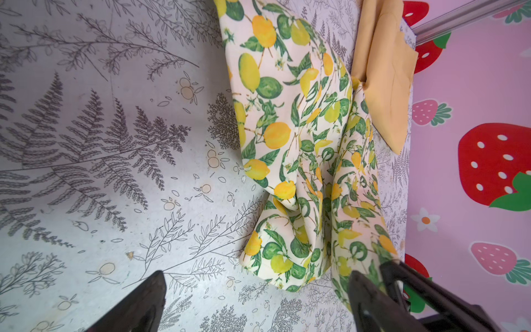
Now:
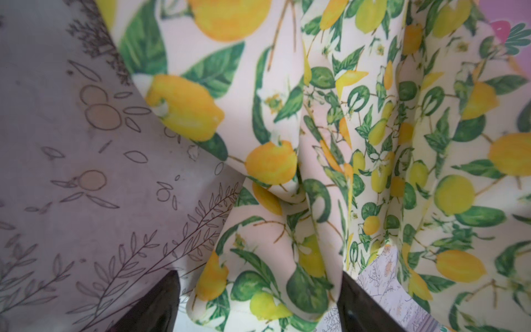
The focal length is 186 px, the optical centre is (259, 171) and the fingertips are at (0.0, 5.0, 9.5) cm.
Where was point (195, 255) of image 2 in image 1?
[239, 231]
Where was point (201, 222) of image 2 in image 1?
[243, 214]
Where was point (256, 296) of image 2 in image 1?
[274, 257]
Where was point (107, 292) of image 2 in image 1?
[203, 242]
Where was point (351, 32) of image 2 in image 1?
[322, 122]
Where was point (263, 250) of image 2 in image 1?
[279, 229]
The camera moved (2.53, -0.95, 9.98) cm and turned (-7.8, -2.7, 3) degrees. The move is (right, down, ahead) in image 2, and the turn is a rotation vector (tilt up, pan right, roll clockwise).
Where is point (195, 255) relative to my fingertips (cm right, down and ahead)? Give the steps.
Same point in image 1: (239, 231)
Lens distortion: small
With the camera's turn undone = (239, 231) rotated by (7.8, 2.7, -3) degrees = (251, 205)
Shift in x = 251 - 195 = 56 px
Pixels from centre = 251 - 259 = -8 px
Depth = (focal length * move right - pixels from centre * move ahead) / shift = (186 * 2.53 - (-8) * 9.98) / 56 = (470.58 - (-79.84)) / 56 = 550.42 / 56 = 9.8 cm
Right of the camera ~ -3.4 cm
Down from the camera ~ 4.1 cm
From the fingertips = (right, down, depth) - fingertips = (-3.4, 4.1, 9.8) - (0.0, 5.0, 9.5) = (-3.4, -0.9, 0.3) cm
Between the fingers? maybe
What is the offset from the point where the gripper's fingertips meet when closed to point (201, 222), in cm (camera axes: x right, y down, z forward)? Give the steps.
Same point in image 1: (243, 214)
Lens distortion: small
With the camera's turn undone = (243, 214) rotated by (7.8, 2.7, -3) degrees = (254, 188)
Shift in x = 254 - 201 = 53 px
Pixels from centre = 254 - 259 = -5 px
Depth = (focal length * move right - pixels from centre * move ahead) / shift = (186 * 2.53 - (-5) * 9.98) / 53 = (470.58 - (-49.9)) / 53 = 520.48 / 53 = 9.8 cm
Right of the camera ~ -3.0 cm
Down from the camera ~ 2.5 cm
From the fingertips = (right, down, depth) - fingertips = (-3.0, 2.5, 9.8) - (0.0, 5.0, 9.5) = (-3.0, -2.5, 0.3) cm
Between the fingers? no
